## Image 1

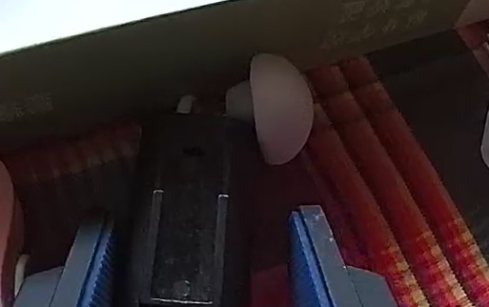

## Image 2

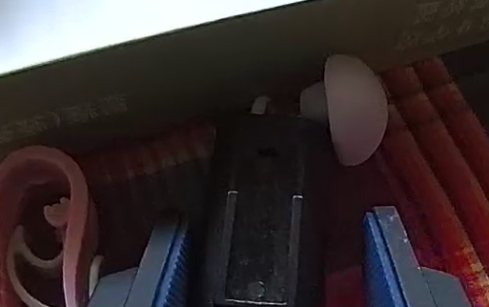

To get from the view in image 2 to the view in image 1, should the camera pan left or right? right
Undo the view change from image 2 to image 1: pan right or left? left
